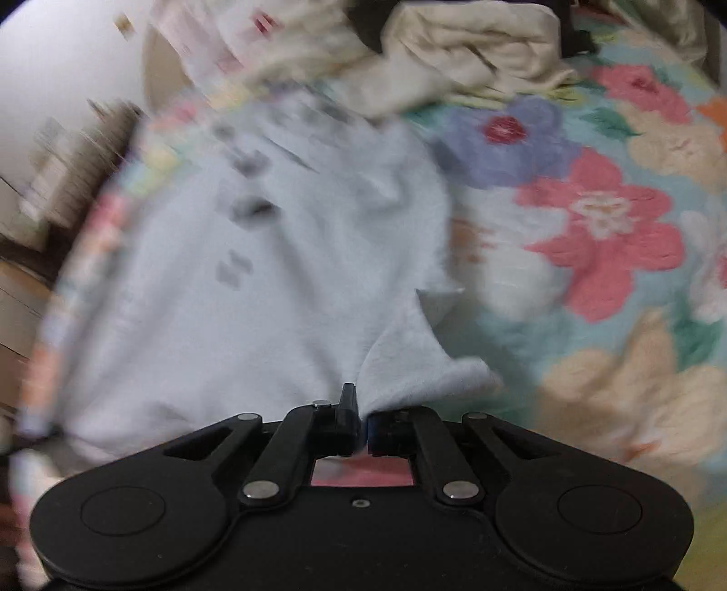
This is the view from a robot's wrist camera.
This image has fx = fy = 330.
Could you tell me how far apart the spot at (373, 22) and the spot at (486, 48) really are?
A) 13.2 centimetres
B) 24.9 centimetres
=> B
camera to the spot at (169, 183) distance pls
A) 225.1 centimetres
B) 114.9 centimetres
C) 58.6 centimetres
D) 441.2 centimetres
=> C
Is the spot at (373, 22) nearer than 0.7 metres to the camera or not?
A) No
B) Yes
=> B
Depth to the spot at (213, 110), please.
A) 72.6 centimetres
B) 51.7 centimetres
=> A
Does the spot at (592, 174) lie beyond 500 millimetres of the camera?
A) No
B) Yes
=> A
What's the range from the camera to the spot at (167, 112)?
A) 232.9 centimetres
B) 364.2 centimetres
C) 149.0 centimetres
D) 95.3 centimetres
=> D
